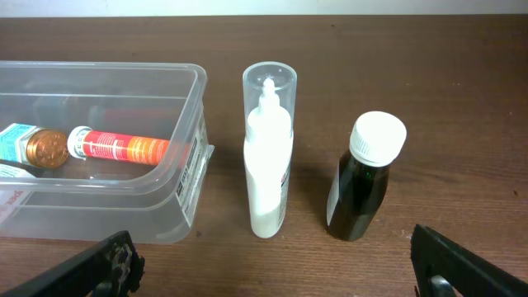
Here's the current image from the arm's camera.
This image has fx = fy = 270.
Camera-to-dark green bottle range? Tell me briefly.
Roughly 154 millimetres from the viewpoint.

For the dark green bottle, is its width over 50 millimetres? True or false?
False

